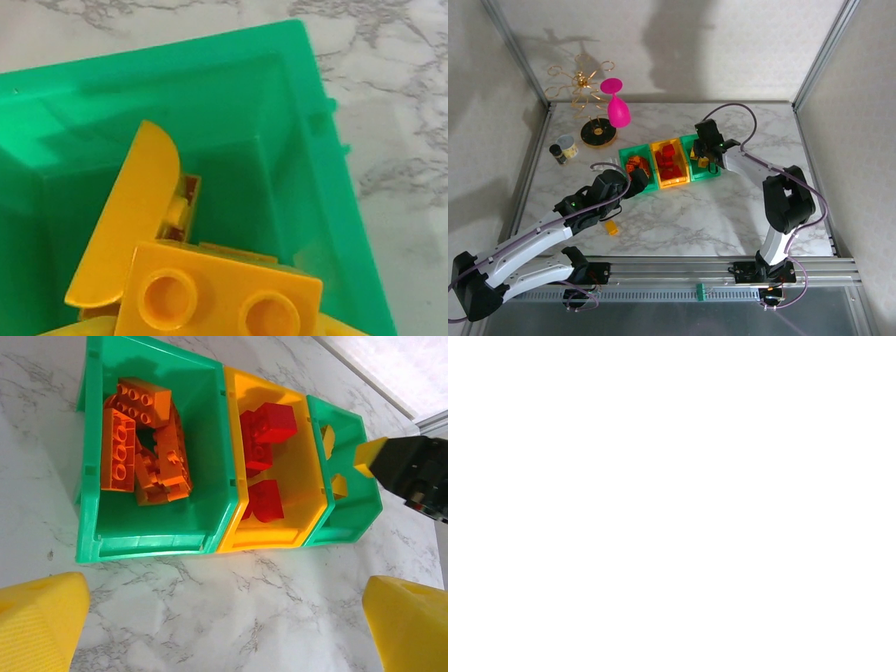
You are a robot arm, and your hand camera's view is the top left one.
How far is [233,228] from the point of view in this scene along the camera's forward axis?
7.88 inches

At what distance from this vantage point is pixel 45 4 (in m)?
0.233

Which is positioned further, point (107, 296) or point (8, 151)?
point (8, 151)

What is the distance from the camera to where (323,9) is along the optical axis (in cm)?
23.2

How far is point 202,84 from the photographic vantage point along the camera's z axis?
0.148m

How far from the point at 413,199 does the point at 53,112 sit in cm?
15.3

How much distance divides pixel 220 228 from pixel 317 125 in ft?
0.268

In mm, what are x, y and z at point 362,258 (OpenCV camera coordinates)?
(36, 24, 124)

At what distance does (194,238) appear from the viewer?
19.9 centimetres

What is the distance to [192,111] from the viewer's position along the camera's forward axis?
16.6 cm

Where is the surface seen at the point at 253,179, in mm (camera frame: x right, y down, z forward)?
(12, 5, 205)

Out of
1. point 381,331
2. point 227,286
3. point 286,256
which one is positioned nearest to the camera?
point 227,286

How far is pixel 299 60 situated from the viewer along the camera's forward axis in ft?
0.453

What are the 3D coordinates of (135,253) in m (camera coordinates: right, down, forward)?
(-0.014, 0.014, 0.074)

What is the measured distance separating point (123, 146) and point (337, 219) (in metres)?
0.096

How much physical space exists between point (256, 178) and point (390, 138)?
65 millimetres

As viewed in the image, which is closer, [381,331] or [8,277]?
[381,331]

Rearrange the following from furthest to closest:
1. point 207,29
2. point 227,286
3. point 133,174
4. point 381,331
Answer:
point 207,29, point 133,174, point 381,331, point 227,286

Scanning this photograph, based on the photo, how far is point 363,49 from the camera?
8.89 inches

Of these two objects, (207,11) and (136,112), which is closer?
(136,112)

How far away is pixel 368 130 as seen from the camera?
215 mm

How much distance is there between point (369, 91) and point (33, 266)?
0.543 feet

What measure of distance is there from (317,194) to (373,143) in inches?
3.70
